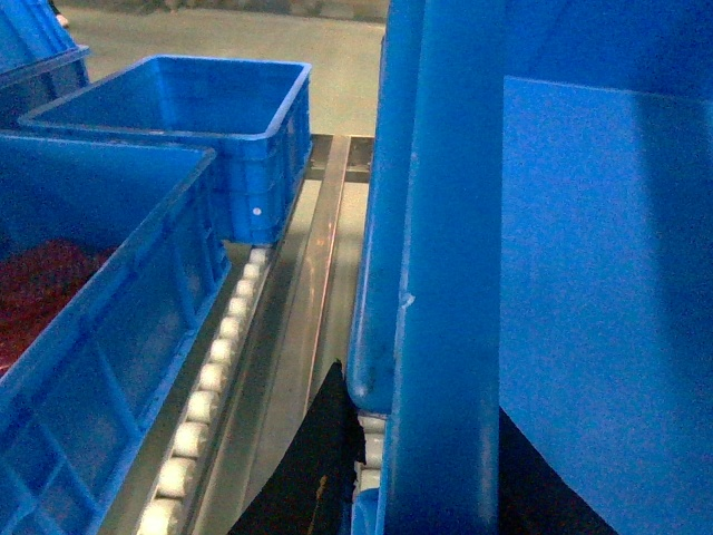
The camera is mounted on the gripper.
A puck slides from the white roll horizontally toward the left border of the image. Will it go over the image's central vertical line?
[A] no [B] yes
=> A
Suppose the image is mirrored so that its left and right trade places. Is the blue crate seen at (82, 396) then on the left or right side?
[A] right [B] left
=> A
